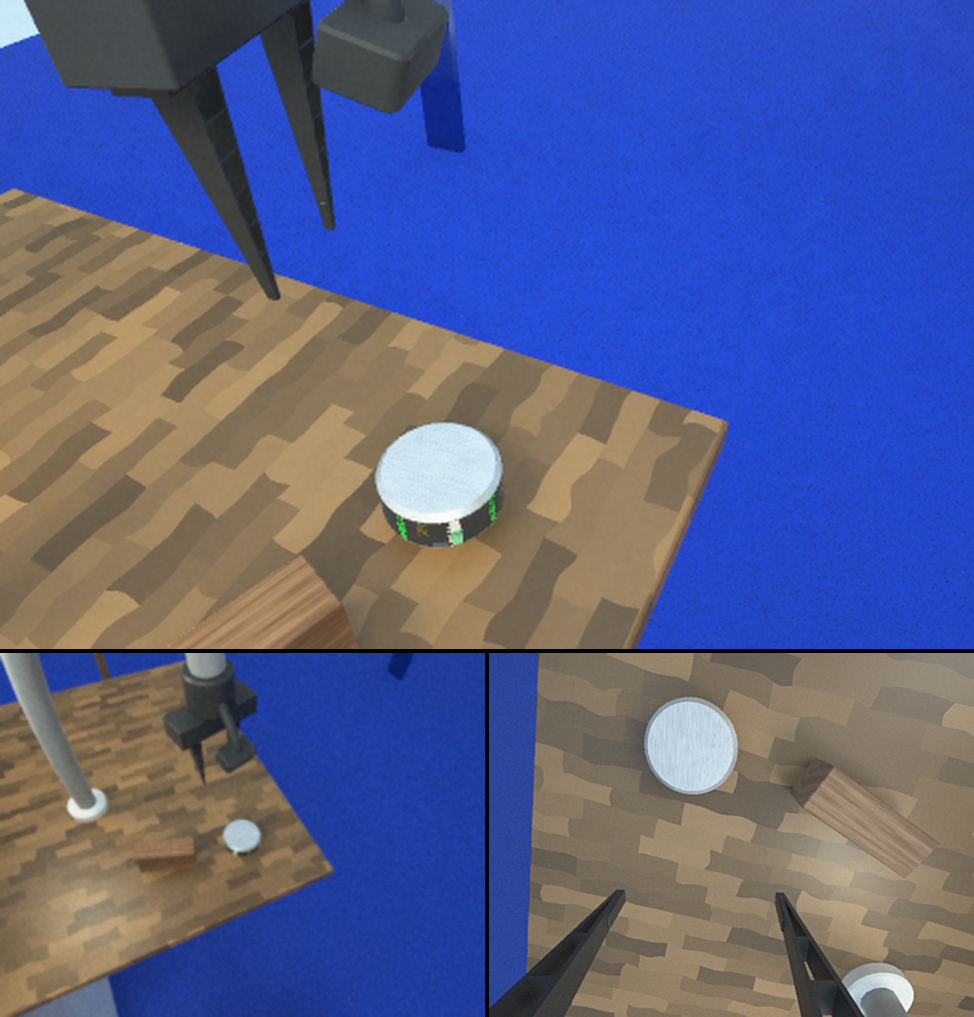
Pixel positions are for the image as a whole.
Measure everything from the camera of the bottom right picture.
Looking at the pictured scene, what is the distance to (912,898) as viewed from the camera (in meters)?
0.362

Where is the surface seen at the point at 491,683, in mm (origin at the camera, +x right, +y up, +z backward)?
(-886, 557, -1118)

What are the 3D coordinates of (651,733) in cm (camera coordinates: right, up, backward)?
(-7.1, 8.9, -26.8)

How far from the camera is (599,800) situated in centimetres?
32.5

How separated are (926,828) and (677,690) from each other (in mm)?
297

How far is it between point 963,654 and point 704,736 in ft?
0.808

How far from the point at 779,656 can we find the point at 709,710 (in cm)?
8.6

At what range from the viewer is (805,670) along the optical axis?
28.0 centimetres

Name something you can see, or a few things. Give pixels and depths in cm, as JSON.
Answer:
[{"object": "can", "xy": [690, 745], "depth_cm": 27.1}, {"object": "block", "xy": [862, 817], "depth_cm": 26.2}]

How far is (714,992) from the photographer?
1.363 ft

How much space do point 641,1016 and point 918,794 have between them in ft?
1.504

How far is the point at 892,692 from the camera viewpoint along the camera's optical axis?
0.937 feet

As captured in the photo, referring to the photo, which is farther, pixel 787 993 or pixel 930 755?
pixel 787 993

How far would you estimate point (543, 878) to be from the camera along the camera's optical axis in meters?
0.358

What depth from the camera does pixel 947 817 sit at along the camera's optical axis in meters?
0.327

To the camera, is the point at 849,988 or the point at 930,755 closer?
the point at 930,755

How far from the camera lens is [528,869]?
138.0 centimetres

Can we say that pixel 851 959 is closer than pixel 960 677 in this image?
No
